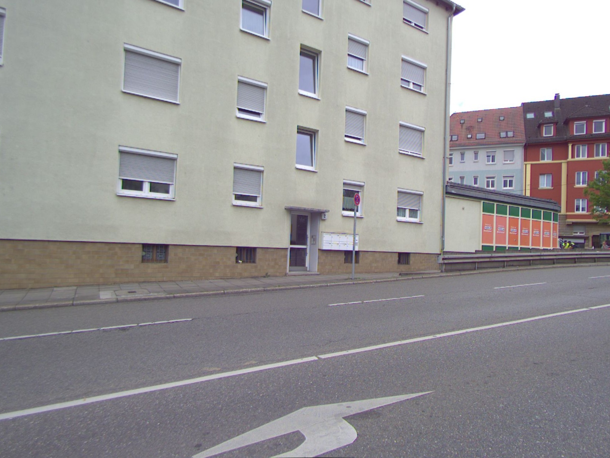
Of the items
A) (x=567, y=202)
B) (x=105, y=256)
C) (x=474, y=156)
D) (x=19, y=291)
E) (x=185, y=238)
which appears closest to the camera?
(x=19, y=291)

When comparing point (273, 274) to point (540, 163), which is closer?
point (273, 274)

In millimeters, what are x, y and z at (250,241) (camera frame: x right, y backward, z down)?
(-1893, -13112, 397)

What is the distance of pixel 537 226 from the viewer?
22263mm

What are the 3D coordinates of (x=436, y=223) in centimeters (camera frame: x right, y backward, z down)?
(634, -1786, -25)

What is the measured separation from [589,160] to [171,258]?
174 ft

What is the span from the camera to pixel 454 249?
52.0 ft

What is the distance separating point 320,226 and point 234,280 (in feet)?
13.7

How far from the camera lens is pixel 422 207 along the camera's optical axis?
1739cm

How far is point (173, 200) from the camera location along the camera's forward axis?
11.9 metres

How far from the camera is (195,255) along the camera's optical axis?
1219 cm

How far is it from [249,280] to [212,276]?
1338 mm

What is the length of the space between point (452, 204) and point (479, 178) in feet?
124

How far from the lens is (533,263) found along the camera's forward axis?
18.1m

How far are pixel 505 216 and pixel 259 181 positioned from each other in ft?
48.6

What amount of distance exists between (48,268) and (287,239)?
7368 mm

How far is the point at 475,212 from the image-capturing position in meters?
19.4

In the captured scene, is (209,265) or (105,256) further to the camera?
(209,265)

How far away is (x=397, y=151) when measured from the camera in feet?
54.5

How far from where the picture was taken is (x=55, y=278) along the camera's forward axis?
34.1 ft

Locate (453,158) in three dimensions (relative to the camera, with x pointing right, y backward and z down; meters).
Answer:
(21.29, -53.29, -9.76)

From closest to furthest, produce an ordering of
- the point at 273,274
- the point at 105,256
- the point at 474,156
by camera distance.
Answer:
the point at 105,256
the point at 273,274
the point at 474,156

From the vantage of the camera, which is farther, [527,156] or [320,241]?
[527,156]
